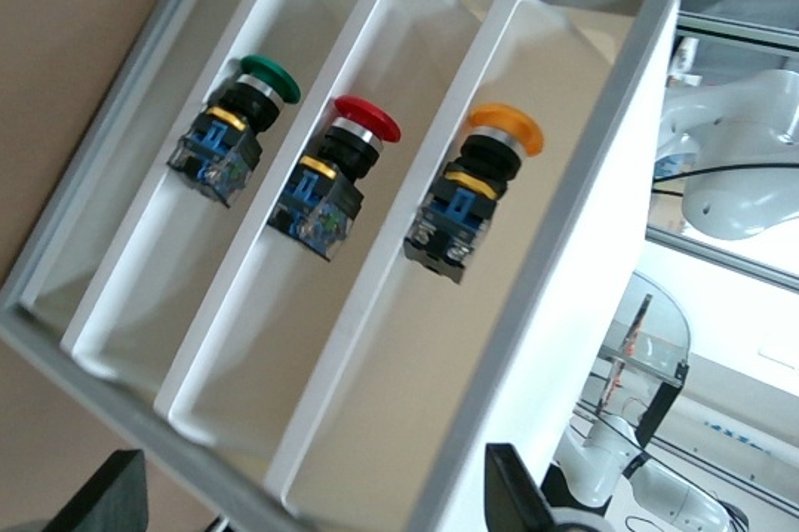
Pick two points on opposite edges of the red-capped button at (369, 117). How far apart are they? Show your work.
Actual size ~ 3.6 cm
Endpoints: (338, 98), (401, 137)
Apparent size = sqrt((401 - 338)**2 + (137 - 98)**2) = 74 px
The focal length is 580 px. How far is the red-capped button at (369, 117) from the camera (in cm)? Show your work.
Distance = focal length * actual size / apparent size = 580 * 3.6 / 74 = 28.2 cm
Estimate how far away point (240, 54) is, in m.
0.31
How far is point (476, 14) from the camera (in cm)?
29.4
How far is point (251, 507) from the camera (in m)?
0.24
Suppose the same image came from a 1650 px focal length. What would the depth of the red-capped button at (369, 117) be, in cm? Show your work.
Distance = focal length * actual size / apparent size = 1650 * 3.6 / 74 = 80.3 cm
